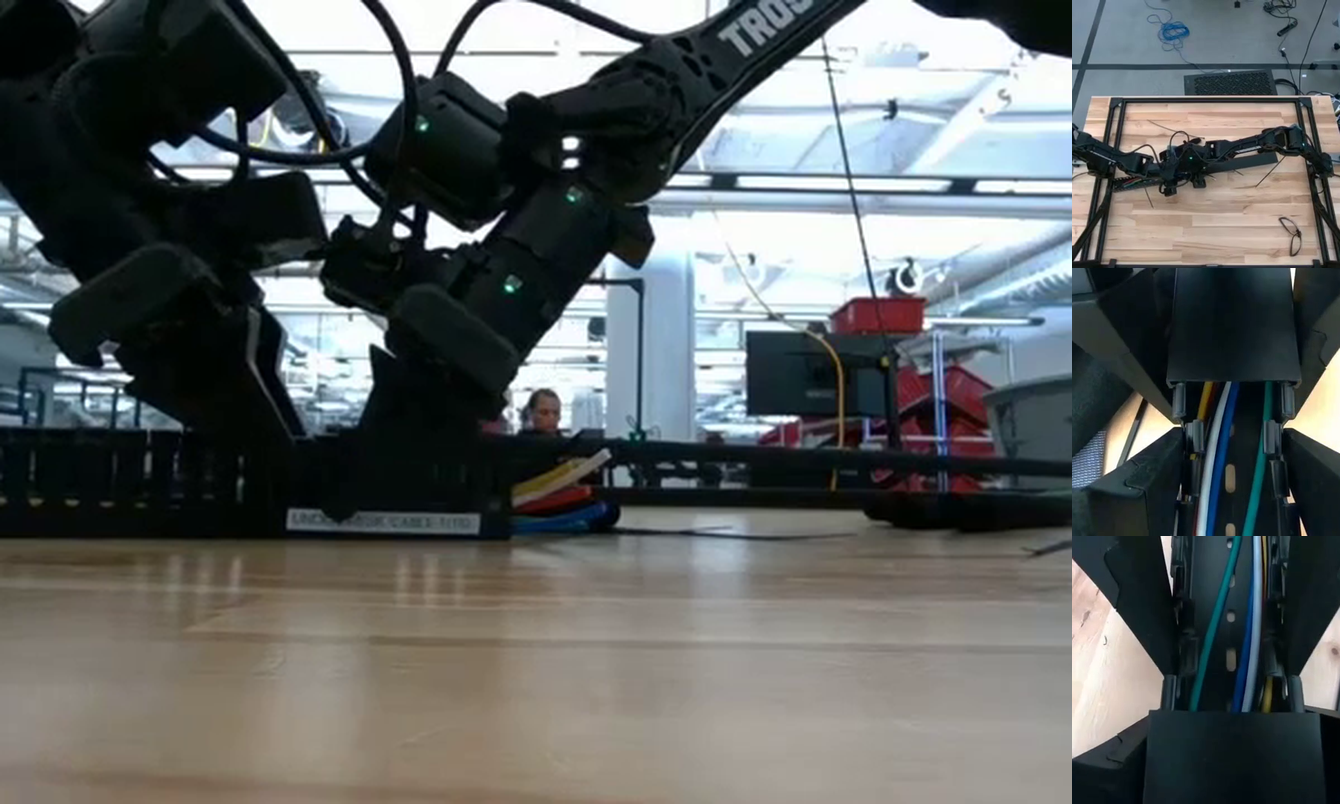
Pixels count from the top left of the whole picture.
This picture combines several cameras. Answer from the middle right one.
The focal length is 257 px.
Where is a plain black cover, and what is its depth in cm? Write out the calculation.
Position in the image: (1231, 322)
Edge pixels: (1172, 317), (1293, 317)
Span in the image = 1293 - 1172 = 121 px
Actual span ≈ 4.8 cm
Depth = focal length * actual span / span in the image = 257 * 4.8 / 121 = 10.2 cm
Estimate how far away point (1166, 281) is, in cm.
16.1
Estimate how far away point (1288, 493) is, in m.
0.089
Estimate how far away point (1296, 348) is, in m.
0.096
